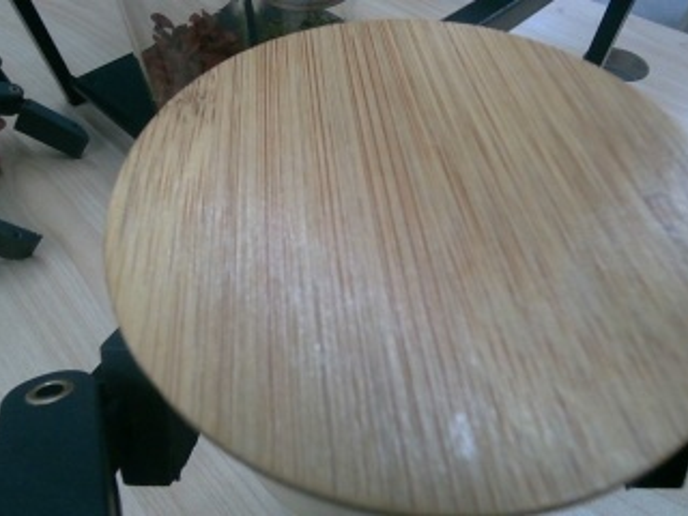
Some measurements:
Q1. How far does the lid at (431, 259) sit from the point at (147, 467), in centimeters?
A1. About 6.3 centimeters apart.

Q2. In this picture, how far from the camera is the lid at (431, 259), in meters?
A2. Its depth is about 0.064 meters.

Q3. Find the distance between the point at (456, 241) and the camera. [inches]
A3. Approximately 2.6 inches.

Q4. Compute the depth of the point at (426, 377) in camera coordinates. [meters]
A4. Approximately 0.055 meters.

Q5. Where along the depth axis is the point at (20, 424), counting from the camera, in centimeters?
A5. Maybe 6.6 centimeters.

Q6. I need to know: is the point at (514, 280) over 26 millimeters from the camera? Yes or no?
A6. yes

